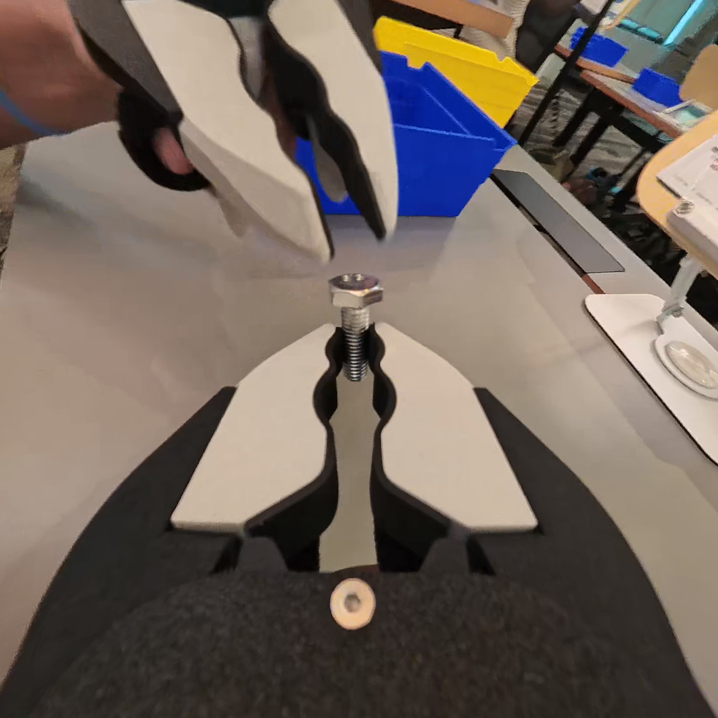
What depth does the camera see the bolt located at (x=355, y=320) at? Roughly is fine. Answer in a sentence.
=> It's roughly 0.12 metres from the lens.
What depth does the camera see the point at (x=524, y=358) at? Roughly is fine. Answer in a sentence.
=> It's roughly 0.35 metres from the lens.
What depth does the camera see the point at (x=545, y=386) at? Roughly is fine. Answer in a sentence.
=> It's roughly 0.33 metres from the lens.
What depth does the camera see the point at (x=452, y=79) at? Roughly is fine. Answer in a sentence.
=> It's roughly 0.58 metres from the lens.
